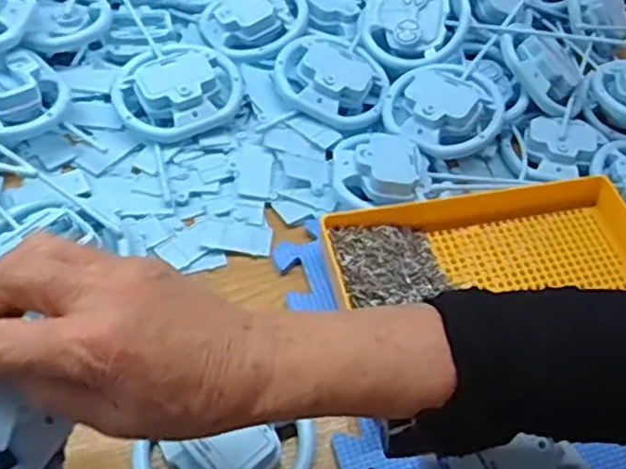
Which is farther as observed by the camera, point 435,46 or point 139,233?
point 435,46

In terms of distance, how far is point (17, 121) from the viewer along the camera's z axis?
1.875 feet

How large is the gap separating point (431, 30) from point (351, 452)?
40.7cm

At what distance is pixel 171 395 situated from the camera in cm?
29.3

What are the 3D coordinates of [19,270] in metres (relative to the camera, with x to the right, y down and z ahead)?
(-0.117, 0.014, 0.295)

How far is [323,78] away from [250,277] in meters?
0.195

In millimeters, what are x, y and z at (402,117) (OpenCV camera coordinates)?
(80, -106, 611)

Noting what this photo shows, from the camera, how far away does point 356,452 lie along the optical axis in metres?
0.434

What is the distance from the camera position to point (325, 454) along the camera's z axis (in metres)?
0.442

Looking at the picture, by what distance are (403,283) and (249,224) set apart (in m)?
0.136

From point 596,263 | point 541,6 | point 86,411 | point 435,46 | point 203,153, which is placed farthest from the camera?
point 541,6

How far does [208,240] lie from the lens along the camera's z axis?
0.540 metres

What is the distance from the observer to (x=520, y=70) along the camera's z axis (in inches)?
24.73

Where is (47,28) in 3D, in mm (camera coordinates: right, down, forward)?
(-229, -181, 627)

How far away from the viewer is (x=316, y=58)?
621mm

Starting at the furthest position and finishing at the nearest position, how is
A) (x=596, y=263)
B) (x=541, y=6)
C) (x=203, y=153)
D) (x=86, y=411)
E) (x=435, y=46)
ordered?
(x=541, y=6), (x=435, y=46), (x=203, y=153), (x=596, y=263), (x=86, y=411)

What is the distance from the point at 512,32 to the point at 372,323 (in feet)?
1.439

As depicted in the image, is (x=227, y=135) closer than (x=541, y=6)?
Yes

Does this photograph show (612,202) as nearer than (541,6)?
Yes

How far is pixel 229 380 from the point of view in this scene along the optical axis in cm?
30.1

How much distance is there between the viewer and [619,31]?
71.8cm

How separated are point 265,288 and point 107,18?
315 mm

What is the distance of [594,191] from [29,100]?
466 mm
